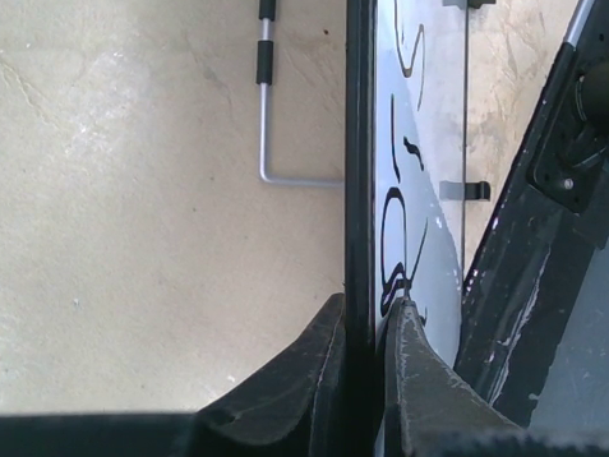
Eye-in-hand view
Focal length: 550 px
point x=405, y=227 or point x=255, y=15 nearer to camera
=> Point x=405, y=227.
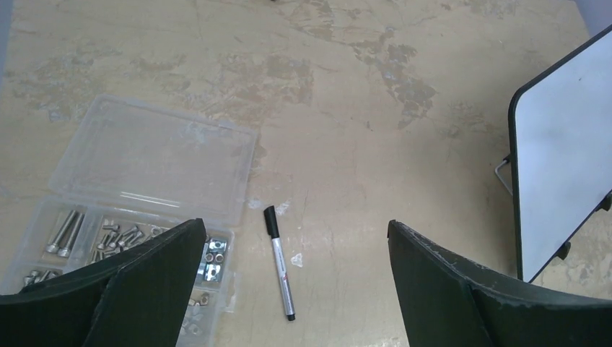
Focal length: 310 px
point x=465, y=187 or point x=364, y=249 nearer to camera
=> Point x=364, y=249.
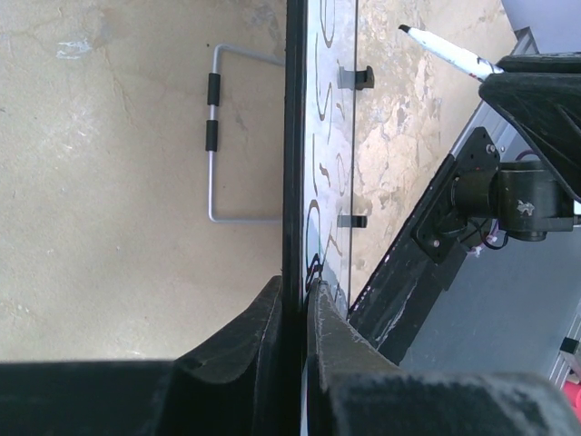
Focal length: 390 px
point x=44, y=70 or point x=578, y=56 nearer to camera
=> Point x=578, y=56.
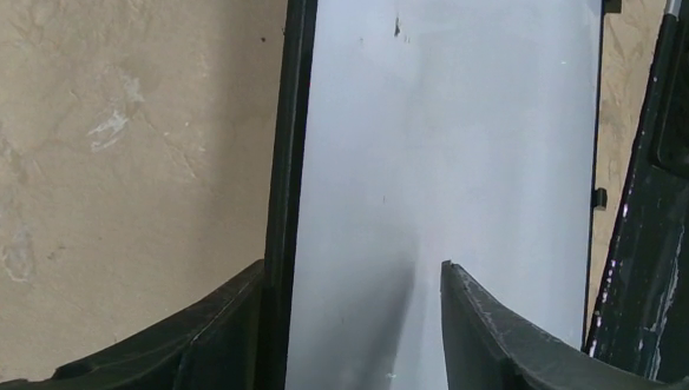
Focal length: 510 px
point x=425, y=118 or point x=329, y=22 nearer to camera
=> Point x=329, y=22.
